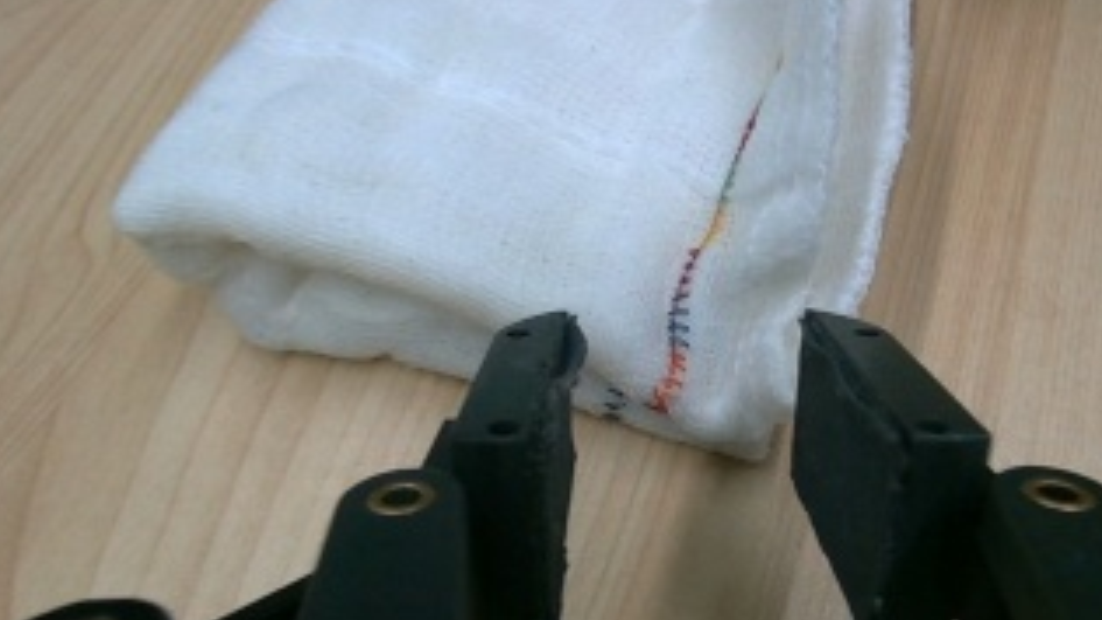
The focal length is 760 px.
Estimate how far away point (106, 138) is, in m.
0.19
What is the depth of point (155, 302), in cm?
16.4
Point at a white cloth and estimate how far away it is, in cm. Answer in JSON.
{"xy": [463, 155], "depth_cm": 14.3}
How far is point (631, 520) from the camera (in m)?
0.13
